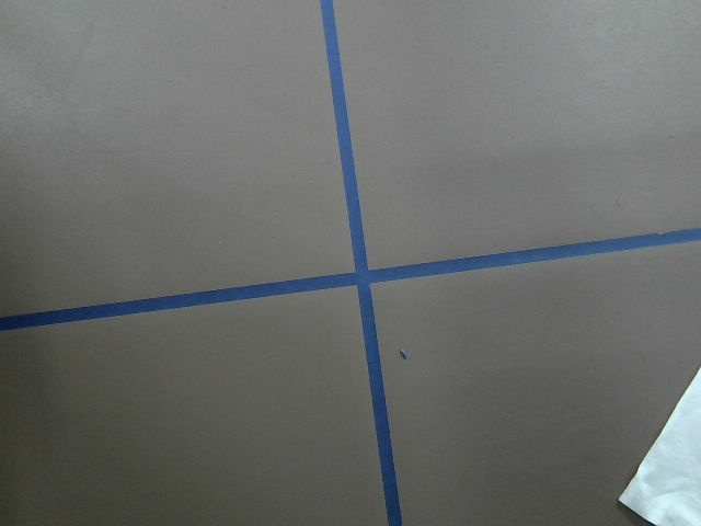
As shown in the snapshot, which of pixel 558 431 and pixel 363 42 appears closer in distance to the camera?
pixel 558 431

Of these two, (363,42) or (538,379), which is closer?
(538,379)

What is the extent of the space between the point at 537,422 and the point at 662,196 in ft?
0.660

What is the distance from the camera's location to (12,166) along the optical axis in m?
0.400

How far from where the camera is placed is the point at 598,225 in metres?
0.396

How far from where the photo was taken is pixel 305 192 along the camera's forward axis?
0.398 meters

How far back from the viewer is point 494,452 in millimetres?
377

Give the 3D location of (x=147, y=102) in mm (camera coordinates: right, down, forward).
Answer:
(-162, -130, 406)

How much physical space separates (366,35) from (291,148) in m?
0.111

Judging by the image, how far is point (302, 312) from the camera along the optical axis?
0.388m

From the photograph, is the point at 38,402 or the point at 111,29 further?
the point at 111,29

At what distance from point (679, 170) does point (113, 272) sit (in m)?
0.449

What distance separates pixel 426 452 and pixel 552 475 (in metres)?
0.094

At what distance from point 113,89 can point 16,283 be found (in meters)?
0.169

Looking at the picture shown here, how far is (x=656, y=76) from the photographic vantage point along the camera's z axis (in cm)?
40.8

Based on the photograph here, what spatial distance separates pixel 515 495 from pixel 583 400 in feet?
0.285

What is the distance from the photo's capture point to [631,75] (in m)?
0.408

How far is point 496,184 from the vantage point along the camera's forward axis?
39.9 cm

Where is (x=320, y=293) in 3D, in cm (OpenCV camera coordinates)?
(-2.4, 2.1, 39.0)

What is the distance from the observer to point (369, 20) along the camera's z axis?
1.354 ft

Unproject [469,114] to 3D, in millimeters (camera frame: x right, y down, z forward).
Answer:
(94, -120, 405)
